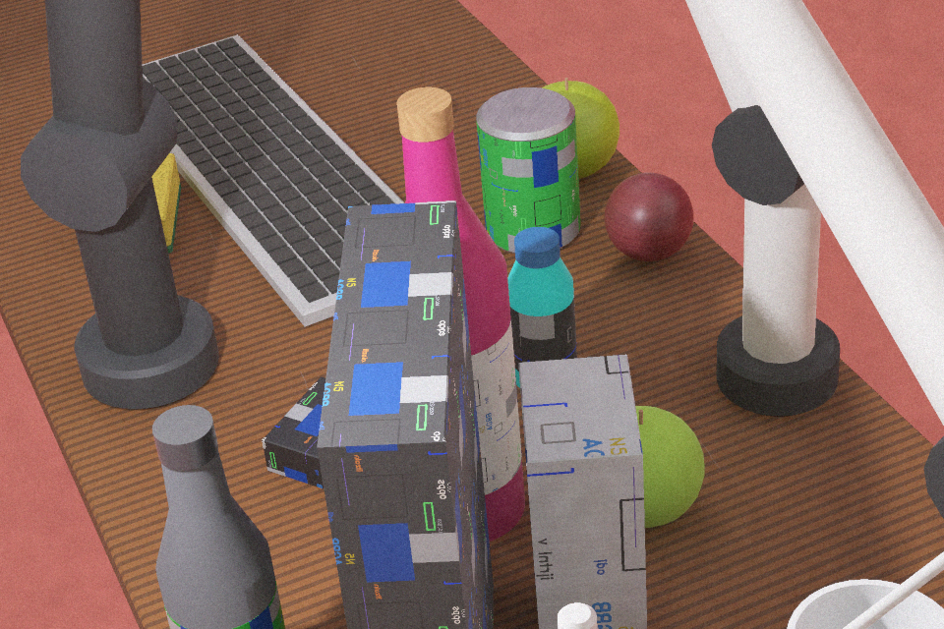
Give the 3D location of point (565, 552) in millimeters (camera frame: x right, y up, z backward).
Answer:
(51, -129, -980)

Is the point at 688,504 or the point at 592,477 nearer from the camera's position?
the point at 592,477

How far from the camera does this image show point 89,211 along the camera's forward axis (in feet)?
3.85

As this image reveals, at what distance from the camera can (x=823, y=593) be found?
30.01 inches

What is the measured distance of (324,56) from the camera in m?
1.66

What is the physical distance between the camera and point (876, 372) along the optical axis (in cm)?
222.4

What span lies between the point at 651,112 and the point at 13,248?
1.48 meters

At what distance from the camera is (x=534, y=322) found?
121.2cm

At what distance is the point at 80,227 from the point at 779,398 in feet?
1.56

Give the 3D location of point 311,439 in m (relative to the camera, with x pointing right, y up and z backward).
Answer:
(-0.106, -0.082, -1.187)

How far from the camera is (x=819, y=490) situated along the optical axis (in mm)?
1153

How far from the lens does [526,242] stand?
1.20 m

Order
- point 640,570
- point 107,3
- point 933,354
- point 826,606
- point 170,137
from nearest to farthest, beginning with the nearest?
1. point 826,606
2. point 933,354
3. point 640,570
4. point 107,3
5. point 170,137

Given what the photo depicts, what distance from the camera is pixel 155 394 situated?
125.9 cm

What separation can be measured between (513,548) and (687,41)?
6.279 ft

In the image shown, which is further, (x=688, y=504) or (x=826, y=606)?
(x=688, y=504)

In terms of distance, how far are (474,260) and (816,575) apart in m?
0.29
